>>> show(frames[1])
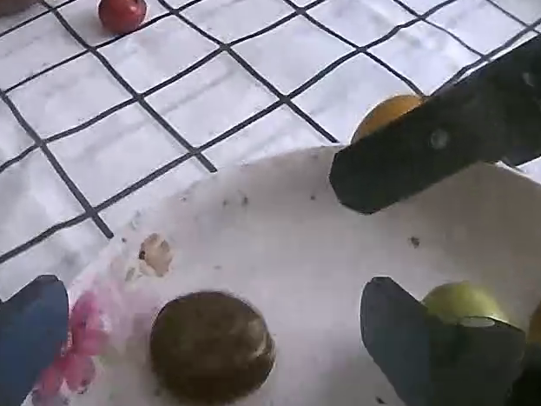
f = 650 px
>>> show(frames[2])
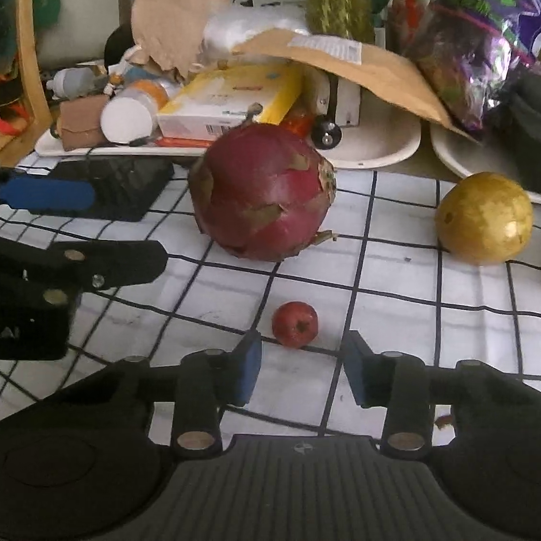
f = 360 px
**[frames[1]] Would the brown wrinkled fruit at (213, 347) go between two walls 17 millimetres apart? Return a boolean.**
False

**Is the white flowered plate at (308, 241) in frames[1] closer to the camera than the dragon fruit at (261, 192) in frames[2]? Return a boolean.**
False

